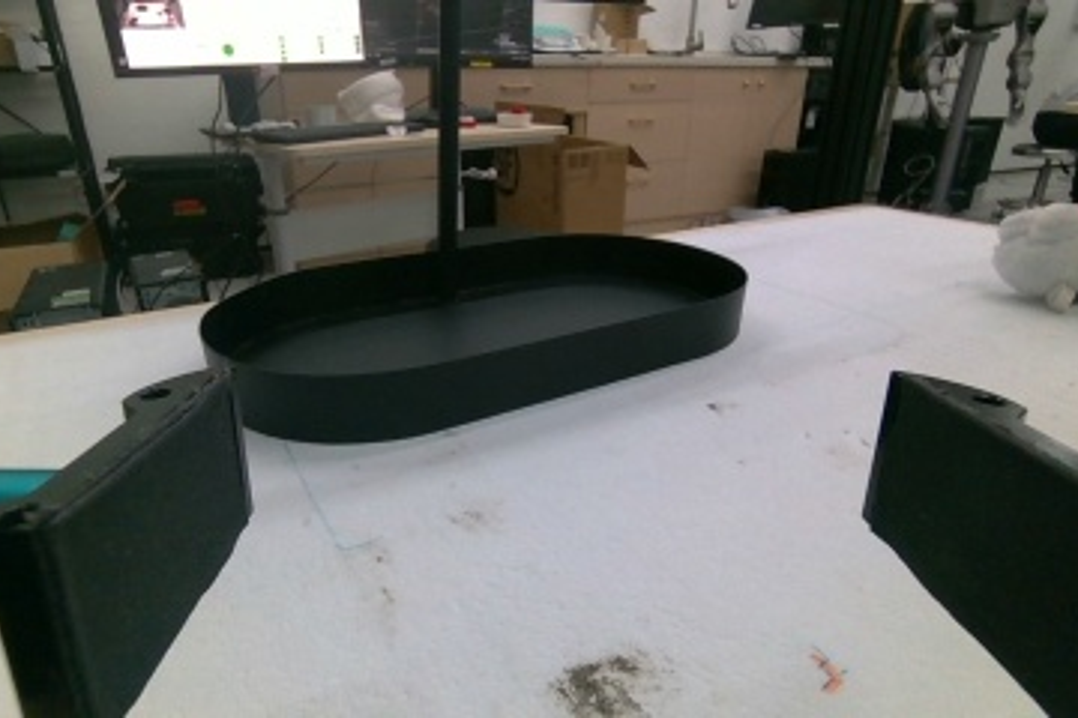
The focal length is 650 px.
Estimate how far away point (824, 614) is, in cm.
17.5
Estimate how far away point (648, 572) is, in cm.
19.0
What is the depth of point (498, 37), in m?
1.734
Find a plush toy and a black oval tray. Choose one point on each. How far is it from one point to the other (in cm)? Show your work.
Plush toy: pixel (1061, 240), depth ≈ 37.9 cm
Black oval tray: pixel (372, 354), depth ≈ 34.0 cm
Difference in the image plane ≈ 40.3 cm
Depth difference = 37.9 - 34.0 = 3.9 cm
Total distance = √(difference in the image plane² + depth difference²) = √(40.3² + 3.9²) = 40.5 cm
